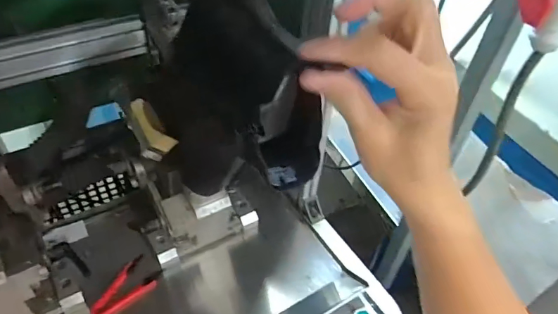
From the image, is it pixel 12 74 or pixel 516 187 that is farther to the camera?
pixel 516 187

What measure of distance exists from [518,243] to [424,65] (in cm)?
60.9

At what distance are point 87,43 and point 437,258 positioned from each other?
60.0 centimetres

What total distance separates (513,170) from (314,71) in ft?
1.908

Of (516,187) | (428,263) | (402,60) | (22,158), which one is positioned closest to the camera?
(402,60)

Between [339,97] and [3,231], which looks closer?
[339,97]

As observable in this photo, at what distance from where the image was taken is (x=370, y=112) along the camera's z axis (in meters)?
0.240

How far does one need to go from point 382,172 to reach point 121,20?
56.0 centimetres

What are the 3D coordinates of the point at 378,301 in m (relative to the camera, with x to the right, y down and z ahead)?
(0.156, 0.228, 0.657)

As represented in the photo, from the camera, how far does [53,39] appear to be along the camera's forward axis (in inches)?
24.11

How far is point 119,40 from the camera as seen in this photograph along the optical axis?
0.669 m

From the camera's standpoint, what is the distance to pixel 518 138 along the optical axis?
0.664 meters

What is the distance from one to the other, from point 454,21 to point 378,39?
1.536 feet

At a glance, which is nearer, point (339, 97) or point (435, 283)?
point (339, 97)

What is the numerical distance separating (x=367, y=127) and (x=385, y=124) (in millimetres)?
11

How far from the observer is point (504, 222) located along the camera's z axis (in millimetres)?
718

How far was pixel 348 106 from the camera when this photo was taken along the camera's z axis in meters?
0.238

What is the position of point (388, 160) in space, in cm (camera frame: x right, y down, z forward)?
(6.4, 0.2, 24.3)

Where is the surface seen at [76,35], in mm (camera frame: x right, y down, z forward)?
(-313, -188, 630)

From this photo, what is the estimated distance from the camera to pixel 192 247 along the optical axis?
66.9 centimetres

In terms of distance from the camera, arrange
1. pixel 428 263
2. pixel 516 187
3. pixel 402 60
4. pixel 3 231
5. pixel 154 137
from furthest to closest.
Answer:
1. pixel 516 187
2. pixel 3 231
3. pixel 154 137
4. pixel 428 263
5. pixel 402 60

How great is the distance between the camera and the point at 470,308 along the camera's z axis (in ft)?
1.058

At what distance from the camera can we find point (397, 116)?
0.237 meters
